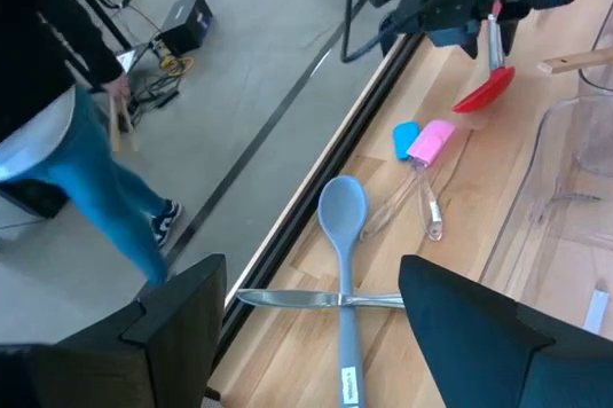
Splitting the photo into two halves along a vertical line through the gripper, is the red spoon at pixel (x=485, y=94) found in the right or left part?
Right
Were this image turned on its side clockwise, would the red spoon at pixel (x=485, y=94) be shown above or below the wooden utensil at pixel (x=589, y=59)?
Above
